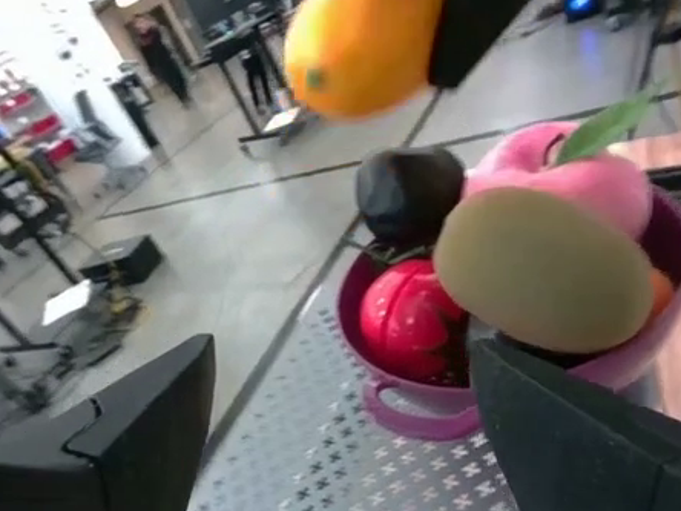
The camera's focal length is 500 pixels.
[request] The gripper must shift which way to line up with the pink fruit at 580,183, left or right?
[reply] right
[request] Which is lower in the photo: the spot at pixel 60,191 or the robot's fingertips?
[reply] the robot's fingertips
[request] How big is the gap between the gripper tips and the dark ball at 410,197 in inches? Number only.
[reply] 5.8
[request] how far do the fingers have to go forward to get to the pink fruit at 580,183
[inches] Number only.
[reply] 3.8
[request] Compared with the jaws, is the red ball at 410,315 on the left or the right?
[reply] right
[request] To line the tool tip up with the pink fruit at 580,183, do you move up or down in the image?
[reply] up
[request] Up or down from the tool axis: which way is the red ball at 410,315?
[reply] down
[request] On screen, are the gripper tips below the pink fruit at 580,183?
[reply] yes
